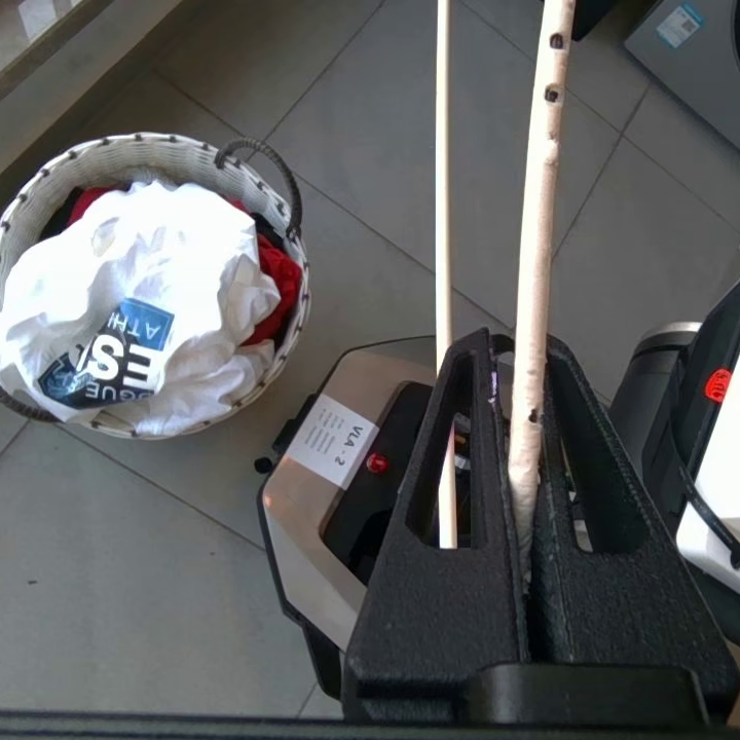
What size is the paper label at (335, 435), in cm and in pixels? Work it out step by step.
True span ≈ 10.0 cm
Edge pixels: (314, 471), (351, 410)
Span in the image = √((351 - 314)² + (471 - 410)²) = 71 px
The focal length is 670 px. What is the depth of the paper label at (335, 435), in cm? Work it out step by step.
Distance = focal length × true span / span in the image = 670 × 10.0 / 71 = 94.4 cm
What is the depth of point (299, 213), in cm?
84.8
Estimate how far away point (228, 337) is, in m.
0.76
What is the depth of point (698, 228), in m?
1.61
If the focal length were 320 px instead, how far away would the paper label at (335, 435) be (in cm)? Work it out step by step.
Distance = focal length × true span / span in the image = 320 × 10.0 / 71 = 45.1 cm
